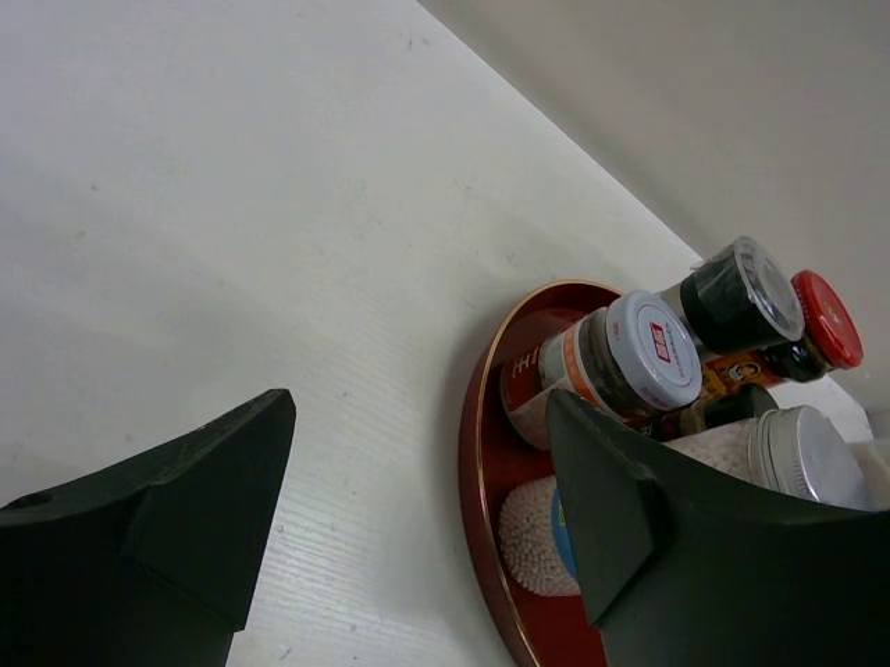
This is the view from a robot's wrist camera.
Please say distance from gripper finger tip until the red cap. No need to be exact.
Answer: 288 mm
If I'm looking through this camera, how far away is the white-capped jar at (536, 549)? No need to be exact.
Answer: 259 mm
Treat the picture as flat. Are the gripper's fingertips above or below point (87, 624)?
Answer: above
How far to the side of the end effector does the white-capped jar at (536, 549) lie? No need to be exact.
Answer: 53 mm right
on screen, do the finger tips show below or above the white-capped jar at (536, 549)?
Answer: above
